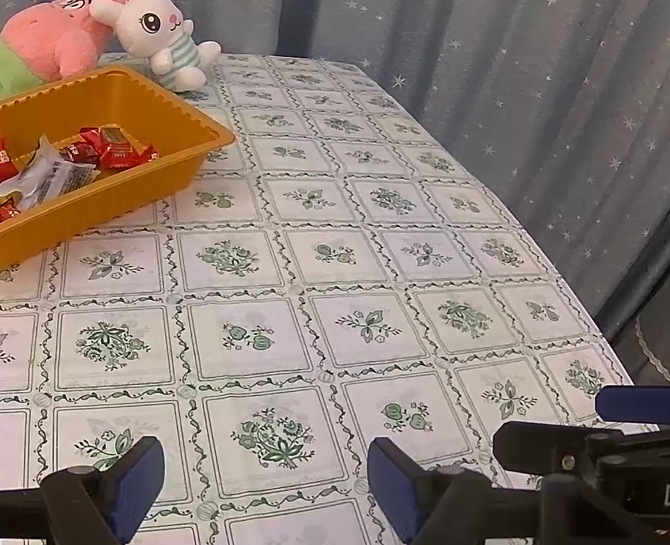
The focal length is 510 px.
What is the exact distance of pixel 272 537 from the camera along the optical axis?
0.868 feet

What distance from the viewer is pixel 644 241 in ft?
3.92

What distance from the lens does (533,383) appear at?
412 mm

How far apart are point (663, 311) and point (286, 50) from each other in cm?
114.4

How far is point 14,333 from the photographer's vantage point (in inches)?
12.48

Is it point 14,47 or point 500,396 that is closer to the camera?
point 500,396

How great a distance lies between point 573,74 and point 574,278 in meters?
0.62

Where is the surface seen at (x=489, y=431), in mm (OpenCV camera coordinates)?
(121, 118, 362)

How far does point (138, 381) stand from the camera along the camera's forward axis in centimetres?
31.9

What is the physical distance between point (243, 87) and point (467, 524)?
728 mm

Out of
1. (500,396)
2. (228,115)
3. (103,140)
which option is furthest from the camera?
(228,115)

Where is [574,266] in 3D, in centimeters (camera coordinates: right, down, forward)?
(70.1, -3.2, 135.9)

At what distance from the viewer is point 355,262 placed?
47.2cm

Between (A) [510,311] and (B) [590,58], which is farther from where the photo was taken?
(B) [590,58]

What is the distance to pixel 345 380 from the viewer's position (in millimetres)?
365

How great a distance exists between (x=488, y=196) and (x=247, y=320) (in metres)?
0.40

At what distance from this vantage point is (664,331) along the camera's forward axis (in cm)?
114.5

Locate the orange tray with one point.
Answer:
(172, 180)
